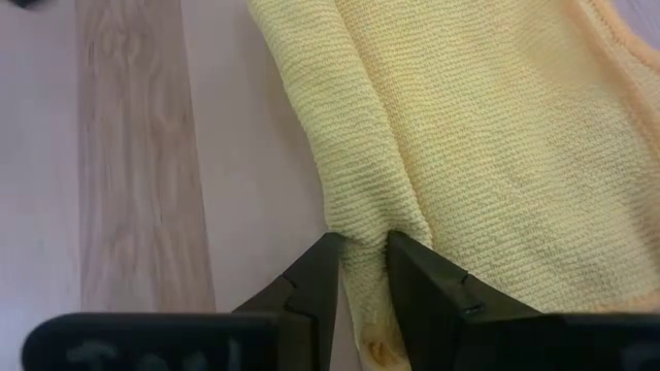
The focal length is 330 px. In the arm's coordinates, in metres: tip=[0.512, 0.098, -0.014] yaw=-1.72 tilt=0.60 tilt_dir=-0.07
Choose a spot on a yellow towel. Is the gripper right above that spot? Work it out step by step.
Yellow towel: pixel (362, 222)
Where the gripper would land: (363, 243)
Error right in the picture ≈ -0.001 m
Error up in the picture ≈ 0.005 m
Picture right, in the arm's axes = (cos(yaw), sin(yaw)) = (cos(-1.72), sin(-1.72)) = (-0.149, -0.989)
Picture up, in the arm's axes = (-sin(yaw), cos(yaw)) = (0.989, -0.149)
Move = error right × picture right + error up × picture up = -0.001 × (-0.149, -0.989) + 0.005 × (0.989, -0.149) = (0.005, 0.000) m
Target = tip + move = (0.512, 0.098) + (0.005, 0.000) = (0.517, 0.098) m
Distance to move = √(0.005² + 0.000²) = 0.005 m
Lined up (within 0.02 m)? 0.005 < 0.02, so yes
